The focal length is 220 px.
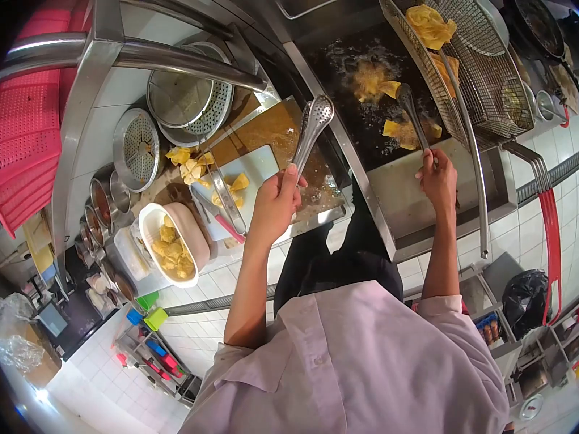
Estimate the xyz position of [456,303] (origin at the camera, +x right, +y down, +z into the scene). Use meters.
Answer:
(0.315, 0.168, 0.312)

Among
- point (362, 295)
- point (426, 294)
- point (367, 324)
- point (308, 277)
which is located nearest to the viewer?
point (367, 324)

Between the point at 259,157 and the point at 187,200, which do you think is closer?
the point at 259,157

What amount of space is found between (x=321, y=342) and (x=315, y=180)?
0.349 metres

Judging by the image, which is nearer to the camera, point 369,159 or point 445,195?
point 445,195

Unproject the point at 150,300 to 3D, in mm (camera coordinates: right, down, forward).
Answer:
(-1818, 1069, 2314)

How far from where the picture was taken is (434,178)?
0.360m

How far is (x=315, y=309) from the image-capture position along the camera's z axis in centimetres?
32.5

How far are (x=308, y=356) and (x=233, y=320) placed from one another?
175 millimetres

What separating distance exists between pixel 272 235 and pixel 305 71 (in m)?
0.367

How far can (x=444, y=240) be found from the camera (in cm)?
34.3

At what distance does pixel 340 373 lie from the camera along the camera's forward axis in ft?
0.652

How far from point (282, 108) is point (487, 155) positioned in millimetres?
549

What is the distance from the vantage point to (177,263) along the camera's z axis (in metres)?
0.661

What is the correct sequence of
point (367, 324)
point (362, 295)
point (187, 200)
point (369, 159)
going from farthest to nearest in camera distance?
point (187, 200)
point (369, 159)
point (362, 295)
point (367, 324)

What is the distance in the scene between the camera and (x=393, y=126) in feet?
1.659

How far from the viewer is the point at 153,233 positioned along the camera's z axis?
0.670 meters

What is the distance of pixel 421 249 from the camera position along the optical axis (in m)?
0.508

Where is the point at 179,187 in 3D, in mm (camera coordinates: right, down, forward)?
(-346, -91, 635)

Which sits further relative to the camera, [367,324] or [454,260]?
[454,260]

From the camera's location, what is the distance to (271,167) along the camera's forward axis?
1.681 ft

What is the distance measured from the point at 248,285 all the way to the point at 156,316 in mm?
3132

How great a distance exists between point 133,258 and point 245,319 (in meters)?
0.727
